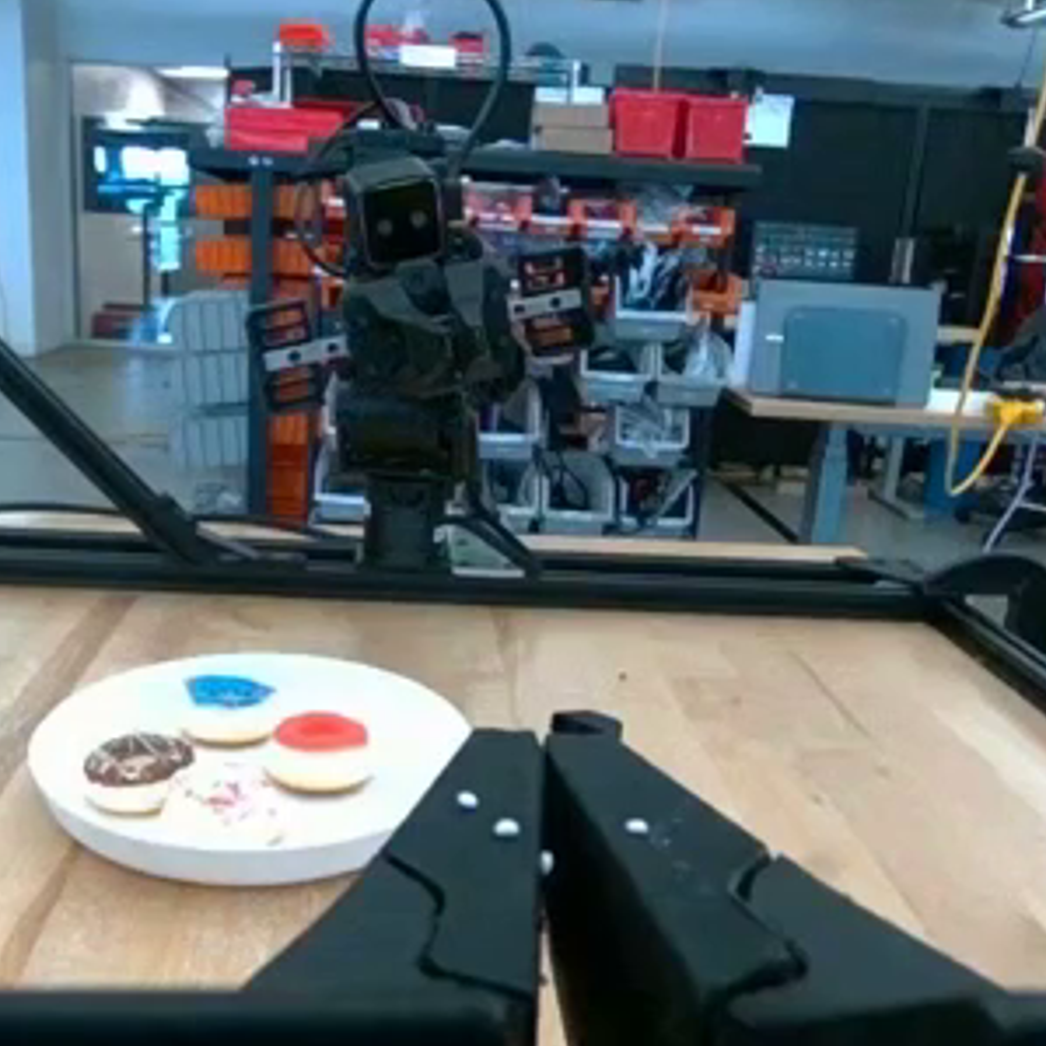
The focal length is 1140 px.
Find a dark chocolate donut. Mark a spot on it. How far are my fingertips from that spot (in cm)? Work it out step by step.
Where the fingertips would meet: at (533, 755), depth ≈ 10.9 cm
Dark chocolate donut: at (134, 760), depth ≈ 48.4 cm
Forward = object depth - fingertip depth = 48.4 - 10.9 = 37.5 cm
Right of the fingertips ≈ -13.4 cm
Down from the fingertips ≈ 6.6 cm
Straight-line distance = √(forward² + right² + down²) = √(37.5² + (-13.4)² + 6.6²) = 40.4 cm
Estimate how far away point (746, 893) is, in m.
0.069
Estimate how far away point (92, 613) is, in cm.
70.6
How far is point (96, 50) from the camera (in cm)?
461.2
